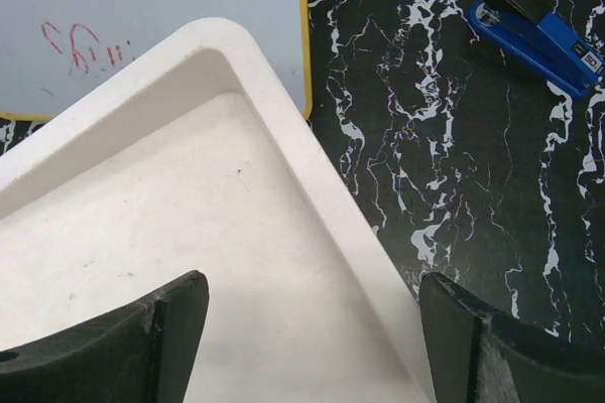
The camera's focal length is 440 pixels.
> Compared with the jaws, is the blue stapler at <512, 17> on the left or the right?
Right.
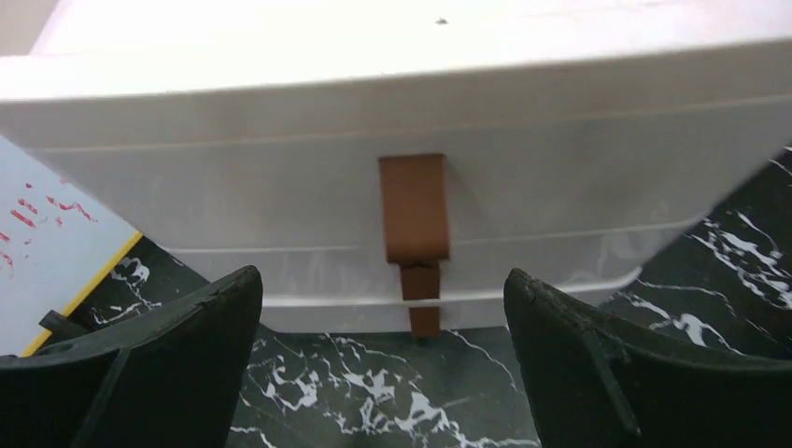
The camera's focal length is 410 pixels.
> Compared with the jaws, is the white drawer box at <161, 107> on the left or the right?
Left.
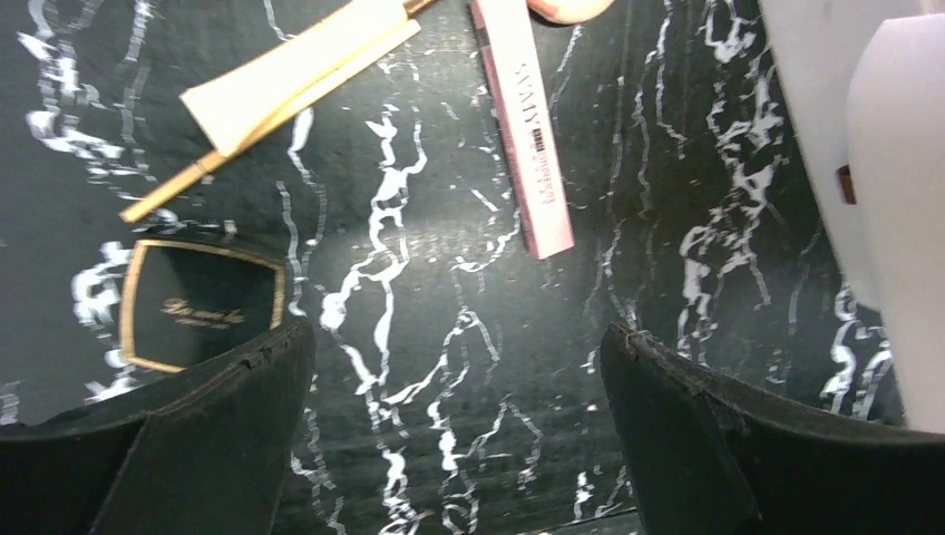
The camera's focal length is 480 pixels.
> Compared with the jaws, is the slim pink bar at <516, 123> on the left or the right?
Right.
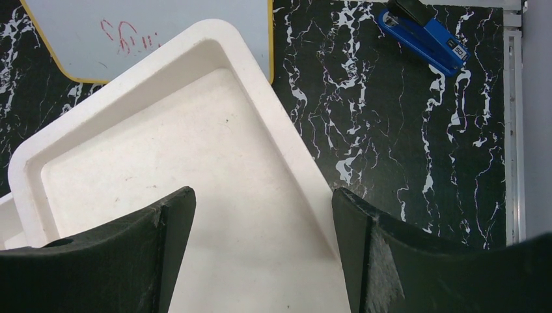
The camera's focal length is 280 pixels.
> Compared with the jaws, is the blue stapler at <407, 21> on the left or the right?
Right.
